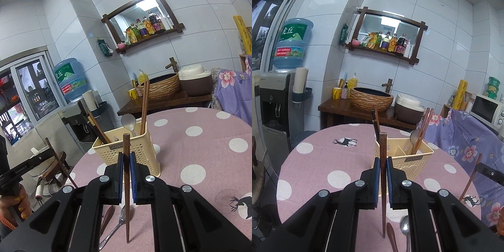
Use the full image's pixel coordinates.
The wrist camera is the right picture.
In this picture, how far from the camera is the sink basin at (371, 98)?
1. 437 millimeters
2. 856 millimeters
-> 2. 856 millimeters
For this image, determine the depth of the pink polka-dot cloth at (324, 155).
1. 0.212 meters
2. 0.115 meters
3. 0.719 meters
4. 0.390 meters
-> 4. 0.390 meters
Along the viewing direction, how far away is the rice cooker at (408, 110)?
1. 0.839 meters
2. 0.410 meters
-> 1. 0.839 meters
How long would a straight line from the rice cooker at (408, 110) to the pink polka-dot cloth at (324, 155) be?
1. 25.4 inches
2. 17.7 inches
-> 1. 25.4 inches
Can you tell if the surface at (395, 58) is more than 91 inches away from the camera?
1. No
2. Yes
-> 1. No
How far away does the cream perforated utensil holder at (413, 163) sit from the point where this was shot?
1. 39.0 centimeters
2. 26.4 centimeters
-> 2. 26.4 centimeters
